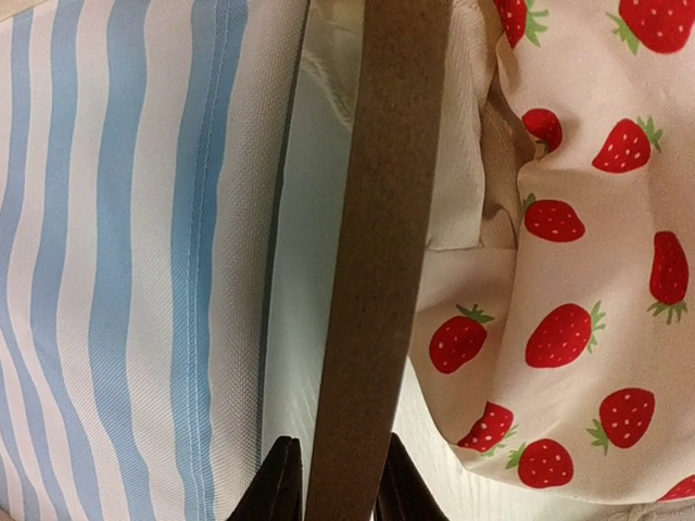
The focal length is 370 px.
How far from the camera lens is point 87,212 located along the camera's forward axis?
128mm

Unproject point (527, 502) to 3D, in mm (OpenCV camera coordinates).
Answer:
(93, 120, 143)

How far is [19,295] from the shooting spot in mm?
140

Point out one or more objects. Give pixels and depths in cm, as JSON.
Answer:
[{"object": "low footboard", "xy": [380, 271], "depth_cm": 5.7}]

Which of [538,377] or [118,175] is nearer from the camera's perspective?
[538,377]

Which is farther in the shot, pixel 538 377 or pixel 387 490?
pixel 538 377

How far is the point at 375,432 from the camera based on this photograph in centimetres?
6.2

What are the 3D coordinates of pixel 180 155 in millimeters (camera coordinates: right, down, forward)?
(-53, -35, 114)

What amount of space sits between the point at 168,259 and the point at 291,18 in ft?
0.296

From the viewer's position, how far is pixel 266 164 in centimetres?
10.7

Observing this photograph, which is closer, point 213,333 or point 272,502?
point 272,502

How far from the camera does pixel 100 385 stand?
0.136 metres

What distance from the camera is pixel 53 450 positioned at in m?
0.154

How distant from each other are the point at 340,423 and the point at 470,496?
0.138 meters

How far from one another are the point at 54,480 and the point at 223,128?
0.773ft

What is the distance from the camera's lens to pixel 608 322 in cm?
9.6

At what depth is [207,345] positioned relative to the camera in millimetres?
119

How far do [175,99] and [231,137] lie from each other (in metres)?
0.029
